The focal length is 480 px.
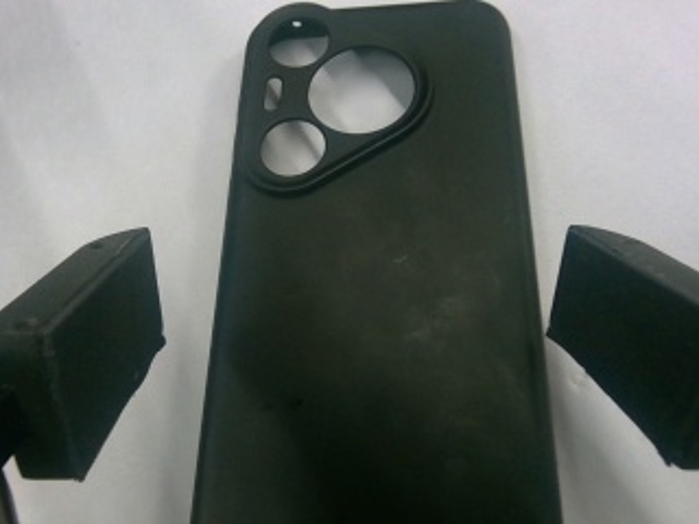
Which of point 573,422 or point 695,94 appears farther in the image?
point 695,94

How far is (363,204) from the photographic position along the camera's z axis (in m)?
0.120

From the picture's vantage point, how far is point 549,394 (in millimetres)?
111

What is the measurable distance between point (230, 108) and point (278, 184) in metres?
0.040

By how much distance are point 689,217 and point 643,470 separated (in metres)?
0.062

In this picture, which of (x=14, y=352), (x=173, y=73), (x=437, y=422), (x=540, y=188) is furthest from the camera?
(x=173, y=73)

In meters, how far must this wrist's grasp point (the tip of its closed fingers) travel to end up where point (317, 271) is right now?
0.011

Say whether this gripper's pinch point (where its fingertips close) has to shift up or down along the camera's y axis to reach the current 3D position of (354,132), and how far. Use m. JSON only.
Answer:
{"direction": "up", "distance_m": 0.044}

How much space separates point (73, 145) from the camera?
14.8 cm

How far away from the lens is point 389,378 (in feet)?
0.347

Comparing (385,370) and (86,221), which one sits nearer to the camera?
(385,370)

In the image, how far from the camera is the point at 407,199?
120 mm

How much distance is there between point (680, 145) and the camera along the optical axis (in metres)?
0.129

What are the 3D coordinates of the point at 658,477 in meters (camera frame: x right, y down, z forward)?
(0.065, 0.046, 0.104)

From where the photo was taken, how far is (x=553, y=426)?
0.102 m

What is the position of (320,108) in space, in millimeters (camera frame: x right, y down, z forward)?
(-9, -46, 143)

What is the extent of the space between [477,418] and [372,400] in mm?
22

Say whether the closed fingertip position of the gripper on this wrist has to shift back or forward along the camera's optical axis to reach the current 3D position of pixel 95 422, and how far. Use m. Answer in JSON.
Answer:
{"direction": "back", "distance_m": 0.044}

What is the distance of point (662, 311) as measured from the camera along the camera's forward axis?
75mm

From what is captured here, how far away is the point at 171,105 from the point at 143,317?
0.090 metres

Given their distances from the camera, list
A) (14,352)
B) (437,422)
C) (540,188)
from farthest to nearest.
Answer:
(540,188) → (437,422) → (14,352)

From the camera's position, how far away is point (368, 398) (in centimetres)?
10.5

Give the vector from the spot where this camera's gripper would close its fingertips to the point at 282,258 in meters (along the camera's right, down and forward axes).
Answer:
(-0.019, -0.007, 0.004)

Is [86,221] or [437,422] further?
[86,221]

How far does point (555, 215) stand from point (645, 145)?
0.104ft

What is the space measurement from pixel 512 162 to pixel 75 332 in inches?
4.06

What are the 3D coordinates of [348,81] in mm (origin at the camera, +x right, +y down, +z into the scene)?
(-1, -55, 144)
